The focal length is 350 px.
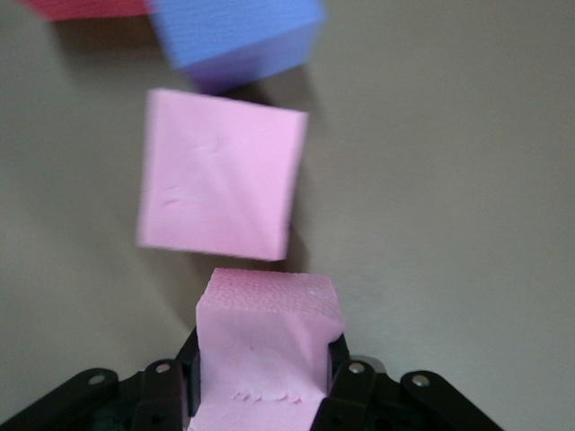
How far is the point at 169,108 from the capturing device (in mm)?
135

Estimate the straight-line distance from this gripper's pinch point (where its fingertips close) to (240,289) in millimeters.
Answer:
42

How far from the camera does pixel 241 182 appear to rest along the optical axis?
5.57 inches

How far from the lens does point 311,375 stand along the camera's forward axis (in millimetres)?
131

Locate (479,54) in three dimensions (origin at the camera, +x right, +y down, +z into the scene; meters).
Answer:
(0.110, -0.096, 0.201)

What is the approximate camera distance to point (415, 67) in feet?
0.653

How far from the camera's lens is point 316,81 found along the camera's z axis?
0.196m

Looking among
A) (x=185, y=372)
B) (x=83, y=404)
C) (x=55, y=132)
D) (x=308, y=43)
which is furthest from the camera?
(x=55, y=132)

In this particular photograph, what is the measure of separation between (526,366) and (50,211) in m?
0.312

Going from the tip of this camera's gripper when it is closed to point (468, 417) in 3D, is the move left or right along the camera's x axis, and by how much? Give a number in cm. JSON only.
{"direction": "right", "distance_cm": 5.7}

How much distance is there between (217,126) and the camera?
0.453 feet

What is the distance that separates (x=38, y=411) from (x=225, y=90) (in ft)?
0.516

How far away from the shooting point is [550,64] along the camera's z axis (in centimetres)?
20.5

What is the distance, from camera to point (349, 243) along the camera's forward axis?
21.0 cm

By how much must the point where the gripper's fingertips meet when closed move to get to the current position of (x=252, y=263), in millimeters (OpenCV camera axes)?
(-12, -36, 42)

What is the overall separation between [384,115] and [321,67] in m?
0.045

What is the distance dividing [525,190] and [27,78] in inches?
11.52

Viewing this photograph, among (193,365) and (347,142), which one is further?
(347,142)

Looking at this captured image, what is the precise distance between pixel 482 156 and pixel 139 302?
0.729ft

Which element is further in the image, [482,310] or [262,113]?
[482,310]

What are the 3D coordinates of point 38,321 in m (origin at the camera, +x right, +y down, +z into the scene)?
(-0.147, 0.060, 0.201)

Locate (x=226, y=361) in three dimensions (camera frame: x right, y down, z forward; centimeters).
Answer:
(-2.4, 5.3, 13.0)

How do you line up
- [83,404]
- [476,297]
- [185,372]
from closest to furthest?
[83,404] < [185,372] < [476,297]

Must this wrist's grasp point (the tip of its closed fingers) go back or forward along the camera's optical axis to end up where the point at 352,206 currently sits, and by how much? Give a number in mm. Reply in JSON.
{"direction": "forward", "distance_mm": 42}

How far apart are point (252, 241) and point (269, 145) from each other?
0.040m

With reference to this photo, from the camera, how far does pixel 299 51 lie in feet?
0.553
